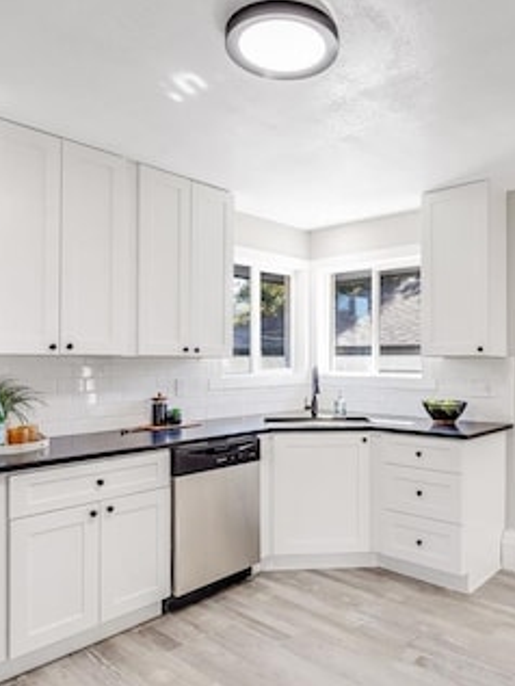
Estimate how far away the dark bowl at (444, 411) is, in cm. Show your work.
Endpoints: (421, 403), (467, 403)
Real span ≈ 29.7 cm
Apparent span = 467 − 421 = 46 px
Focal length ≈ 540 px
Distance = focal length × real span ÷ apparent span = 540 × 29.7 ÷ 46 = 348.7 cm
